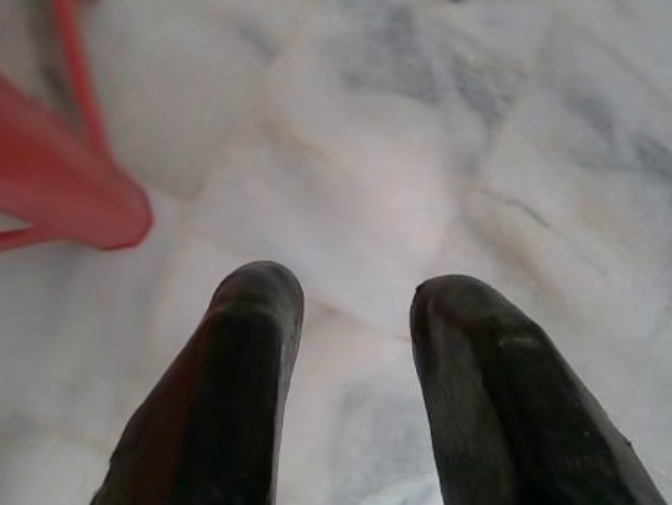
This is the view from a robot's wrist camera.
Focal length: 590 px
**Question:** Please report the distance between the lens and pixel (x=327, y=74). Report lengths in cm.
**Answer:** 69.2 cm.

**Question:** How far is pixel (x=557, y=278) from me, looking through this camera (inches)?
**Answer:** 28.0 in.

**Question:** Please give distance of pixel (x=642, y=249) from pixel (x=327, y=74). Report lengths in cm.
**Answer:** 44.0 cm.

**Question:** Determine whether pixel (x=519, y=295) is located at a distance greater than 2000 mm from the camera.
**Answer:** No.

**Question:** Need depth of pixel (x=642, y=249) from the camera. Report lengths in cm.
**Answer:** 73.0 cm.

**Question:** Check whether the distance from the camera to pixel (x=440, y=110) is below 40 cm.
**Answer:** No.

